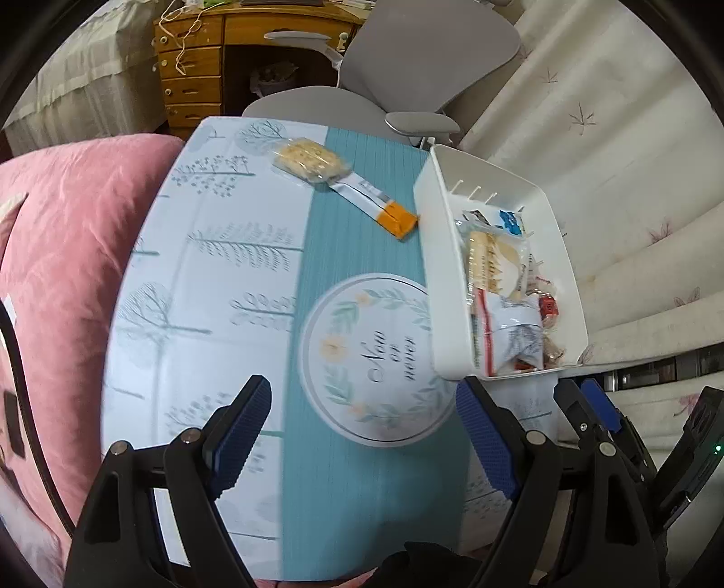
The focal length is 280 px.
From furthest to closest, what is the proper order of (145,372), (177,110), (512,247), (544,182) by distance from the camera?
(177,110) → (544,182) → (512,247) → (145,372)

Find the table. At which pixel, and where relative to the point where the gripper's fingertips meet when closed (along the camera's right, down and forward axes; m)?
(217, 281), offset (-0.163, -0.065, 0.160)

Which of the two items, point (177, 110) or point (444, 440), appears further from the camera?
point (177, 110)

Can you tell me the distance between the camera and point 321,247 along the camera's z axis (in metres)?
0.34

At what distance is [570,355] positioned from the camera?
34.1 centimetres

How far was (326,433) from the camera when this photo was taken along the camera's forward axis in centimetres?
27.4

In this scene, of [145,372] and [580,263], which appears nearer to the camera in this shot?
[145,372]

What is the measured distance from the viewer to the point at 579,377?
36.1 cm

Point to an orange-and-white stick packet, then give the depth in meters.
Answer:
(375, 206), 0.360 meters

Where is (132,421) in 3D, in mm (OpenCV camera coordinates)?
(-251, 126, 213)

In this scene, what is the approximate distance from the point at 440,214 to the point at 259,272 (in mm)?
226

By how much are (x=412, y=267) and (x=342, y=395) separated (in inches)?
7.38

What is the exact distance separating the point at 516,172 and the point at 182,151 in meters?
0.63

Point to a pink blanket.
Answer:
(68, 271)

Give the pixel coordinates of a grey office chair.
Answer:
(420,59)

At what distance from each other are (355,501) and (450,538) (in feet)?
0.52

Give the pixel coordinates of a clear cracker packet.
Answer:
(307, 161)

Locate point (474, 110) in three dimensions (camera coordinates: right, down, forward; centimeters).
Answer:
(30.1, -51.8, 55.2)

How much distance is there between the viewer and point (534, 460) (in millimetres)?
61

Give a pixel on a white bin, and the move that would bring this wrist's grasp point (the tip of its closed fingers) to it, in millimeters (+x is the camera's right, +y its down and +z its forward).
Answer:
[436,289], offset (93, -56, 198)

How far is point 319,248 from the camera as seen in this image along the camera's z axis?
13.28 inches

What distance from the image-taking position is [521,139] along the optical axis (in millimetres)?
403

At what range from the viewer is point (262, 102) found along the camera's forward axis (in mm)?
652
